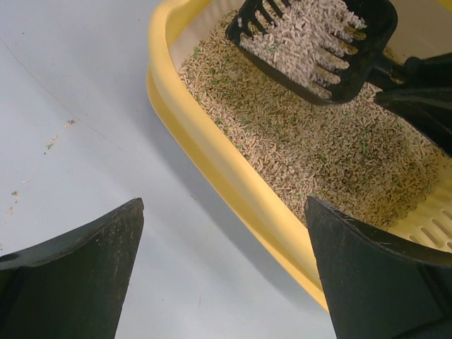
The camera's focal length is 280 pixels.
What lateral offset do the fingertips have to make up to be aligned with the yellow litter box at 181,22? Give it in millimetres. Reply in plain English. Relative to the jaws, the side-to-side position of the yellow litter box at 181,22 is 38mm left.
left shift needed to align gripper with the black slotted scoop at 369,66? No.
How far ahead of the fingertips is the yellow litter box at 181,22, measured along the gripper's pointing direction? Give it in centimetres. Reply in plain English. The remaining forward travel before the fingers are even with the yellow litter box at 181,22 is 17.1cm.
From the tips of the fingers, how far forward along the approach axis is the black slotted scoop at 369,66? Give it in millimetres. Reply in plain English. Moving straight along its axis, the tool tip reaches the level of the black slotted scoop at 369,66 after 114mm.
